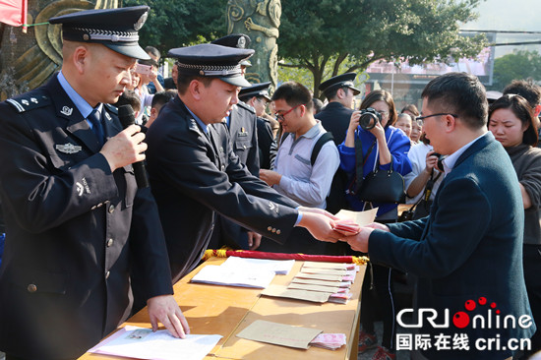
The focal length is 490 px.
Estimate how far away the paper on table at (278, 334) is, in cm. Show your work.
Edge pixels: (236, 336), (321, 331)
Real span ≈ 32.6 cm
Span in the image = √((321 - 236)² + (336 - 331)²) = 85 px
Depth = focal length · real span / span in the image = 490 · 32.6 / 85 = 187.9 cm
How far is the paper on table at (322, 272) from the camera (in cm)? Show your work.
Edge pixels: (300, 270), (350, 273)
Real span ≈ 26.4 cm
Span in the image = √((350 - 300)² + (273 - 270)²) = 50 px
Depth = focal length · real span / span in the image = 490 · 26.4 / 50 = 258.7 cm
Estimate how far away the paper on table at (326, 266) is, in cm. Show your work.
Edge pixels: (302, 264), (355, 267)
Real span ≈ 29.0 cm
Span in the image = √((355 - 302)² + (267 - 264)²) = 53 px
Depth = focal length · real span / span in the image = 490 · 29.0 / 53 = 268.1 cm
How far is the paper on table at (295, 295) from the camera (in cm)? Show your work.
Edge pixels: (263, 289), (329, 297)
Real span ≈ 30.7 cm
Span in the image = √((329 - 263)² + (297 - 289)²) = 66 px
Depth = focal length · real span / span in the image = 490 · 30.7 / 66 = 227.9 cm
